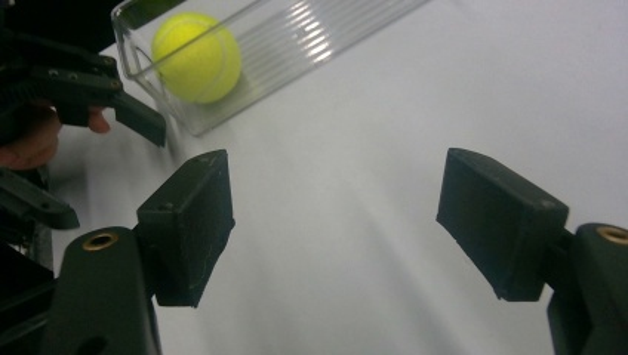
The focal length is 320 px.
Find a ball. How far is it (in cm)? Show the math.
Location: (197, 56)
Edge pixels: (162, 76), (233, 37)
Size in pixels = sqrt((233 - 162)^2 + (76 - 37)^2) = 81 px
Real size ≈ 5.8 cm
Depth = focal length * real size / size in pixels = 320 * 5.8 / 81 = 22.9 cm
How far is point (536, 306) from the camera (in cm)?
15.2
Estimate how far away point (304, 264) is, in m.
0.194
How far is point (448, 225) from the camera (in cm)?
10.1
